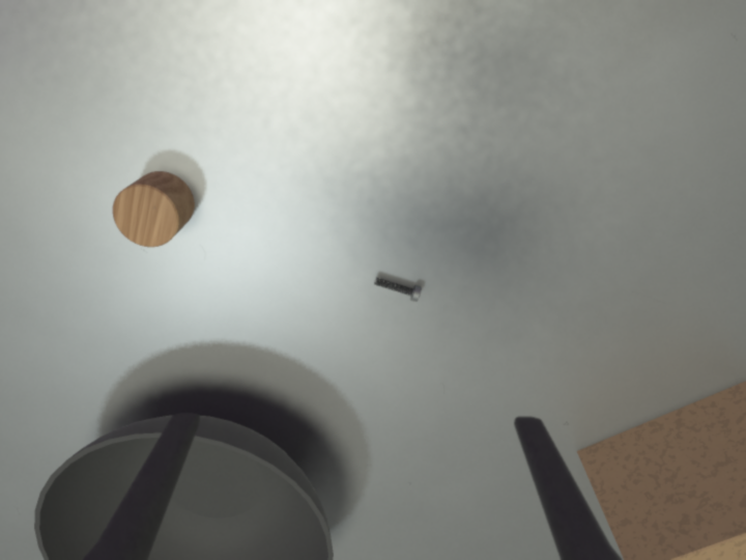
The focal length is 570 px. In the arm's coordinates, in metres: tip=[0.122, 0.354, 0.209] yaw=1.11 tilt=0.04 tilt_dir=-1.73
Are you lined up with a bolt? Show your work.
Bolt: at (400, 288)
Spot straight below the gripper: (373, 207)
Gap right in the image ~ 0.017 m
Gap up in the image ~ -0.045 m
Image right, in the arm's axes = (cos(yaw), sin(yaw)) = (cos(1.11), sin(1.11)) = (0.445, 0.896)
Image up, in the arm's axes = (-sin(yaw), cos(yaw)) = (-0.896, 0.445)
Move = gap right * image right + gap up * image up = 0.017 * (0.445, 0.896) + (-0.045) * (-0.896, 0.445) = (0.048, -0.005) m
Goal = tip + move = (0.122, 0.354) + (0.048, -0.005) = (0.170, 0.349) m
Length of the move = sqrt(0.048**2 + (-0.005)**2) = 0.048 m
Lined up (within 0.02 m)? 0.048 >= 0.02, so no
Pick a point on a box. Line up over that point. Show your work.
Box: at (677, 482)
Spot straight below the gripper: (373, 207)
Gap right in the image ~ 0.175 m
Gap up in the image ~ -0.140 m
Image right, in the arm's axes = (cos(yaw), sin(yaw)) = (cos(1.11), sin(1.11)) = (0.445, 0.896)
Image up, in the arm's axes = (-sin(yaw), cos(yaw)) = (-0.896, 0.445)
Move = gap right * image right + gap up * image up = 0.175 * (0.445, 0.896) + (-0.140) * (-0.896, 0.445) = (0.203, 0.094) m
Goal = tip + move = (0.122, 0.354) + (0.203, 0.094) = (0.325, 0.448) m
Length of the move = sqrt(0.203**2 + 0.094**2) = 0.224 m
Already lined up (within 0.02 m)? 0.224 >= 0.02, so no
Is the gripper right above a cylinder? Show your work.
Cylinder: at (153, 208)
Spot straight below the gripper: (373, 207)
Gap right in the image ~ -0.109 m
Gap up in the image ~ 0.005 m
Image right, in the arm's axes = (cos(yaw), sin(yaw)) = (cos(1.11), sin(1.11)) = (0.445, 0.896)
Image up, in the arm's axes = (-sin(yaw), cos(yaw)) = (-0.896, 0.445)
Move = gap right * image right + gap up * image up = -0.109 * (0.445, 0.896) + 0.005 * (-0.896, 0.445) = (-0.053, -0.095) m
Goal = tip + move = (0.122, 0.354) + (-0.053, -0.095) = (0.069, 0.259) m
Length of the move = sqrt((-0.053)**2 + (-0.095)**2) = 0.109 m
Lined up (within 0.02 m)? 0.109 >= 0.02, so no
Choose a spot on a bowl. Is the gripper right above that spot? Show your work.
Bowl: at (203, 502)
Spot straight below the gripper: (373, 207)
Gap right in the image ~ -0.114 m
Gap up in the image ~ -0.217 m
Image right, in the arm's axes = (cos(yaw), sin(yaw)) = (cos(1.11), sin(1.11)) = (0.445, 0.896)
Image up, in the arm's axes = (-sin(yaw), cos(yaw)) = (-0.896, 0.445)
Move = gap right * image right + gap up * image up = -0.114 * (0.445, 0.896) + (-0.217) * (-0.896, 0.445) = (0.144, -0.199) m
Goal = tip + move = (0.122, 0.354) + (0.144, -0.199) = (0.266, 0.155) m
Length of the move = sqrt(0.144**2 + (-0.199)**2) = 0.246 m
Lined up (within 0.02 m)? 0.246 >= 0.02, so no
